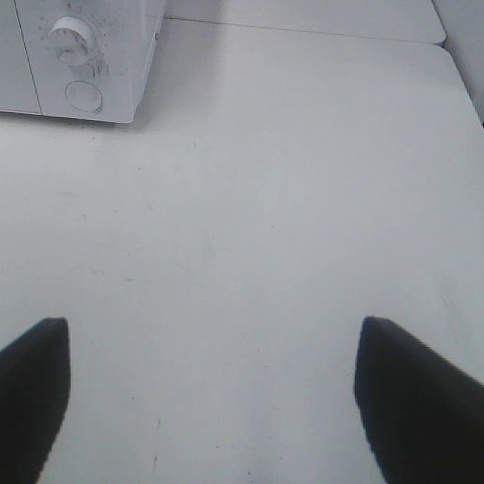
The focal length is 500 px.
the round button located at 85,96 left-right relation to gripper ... left
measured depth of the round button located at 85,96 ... 494 millimetres
